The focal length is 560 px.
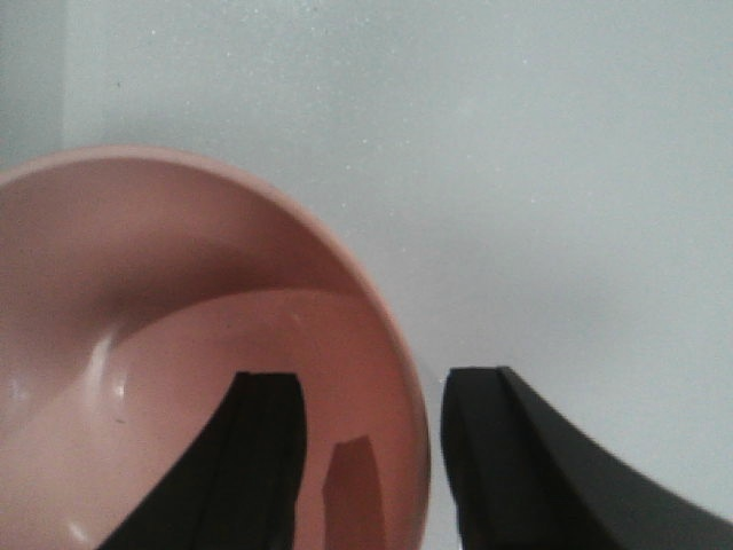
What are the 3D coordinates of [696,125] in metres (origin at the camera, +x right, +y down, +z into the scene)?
(0.097, -0.041, 0.169)

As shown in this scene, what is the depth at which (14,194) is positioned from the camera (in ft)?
0.412

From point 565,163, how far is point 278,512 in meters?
0.136

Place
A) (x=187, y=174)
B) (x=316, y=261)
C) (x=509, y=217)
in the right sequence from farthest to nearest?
(x=509, y=217), (x=316, y=261), (x=187, y=174)

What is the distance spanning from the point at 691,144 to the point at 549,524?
138 millimetres

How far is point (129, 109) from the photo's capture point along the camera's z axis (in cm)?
18.4

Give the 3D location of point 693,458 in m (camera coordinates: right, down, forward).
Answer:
(0.095, 0.058, 0.167)

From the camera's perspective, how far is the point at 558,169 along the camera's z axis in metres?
0.173

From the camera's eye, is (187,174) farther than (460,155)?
No

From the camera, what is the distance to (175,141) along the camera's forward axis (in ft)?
0.595

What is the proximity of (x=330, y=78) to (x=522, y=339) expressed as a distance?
3.96 inches

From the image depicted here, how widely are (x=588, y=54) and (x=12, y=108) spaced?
0.189 metres

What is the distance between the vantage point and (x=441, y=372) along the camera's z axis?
175mm

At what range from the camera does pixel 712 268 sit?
168mm

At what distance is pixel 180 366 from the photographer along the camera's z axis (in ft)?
0.529

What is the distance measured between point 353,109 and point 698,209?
10.8 centimetres

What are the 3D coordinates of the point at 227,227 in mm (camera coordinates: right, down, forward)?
(-37, -9, 144)

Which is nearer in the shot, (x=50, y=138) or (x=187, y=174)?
(x=187, y=174)

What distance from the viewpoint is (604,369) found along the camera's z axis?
17.0 centimetres

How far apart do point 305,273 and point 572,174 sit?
0.285ft

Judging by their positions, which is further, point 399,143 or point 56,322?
point 399,143

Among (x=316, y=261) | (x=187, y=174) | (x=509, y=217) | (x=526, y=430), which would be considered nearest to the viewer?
(x=526, y=430)

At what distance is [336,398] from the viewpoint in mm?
153
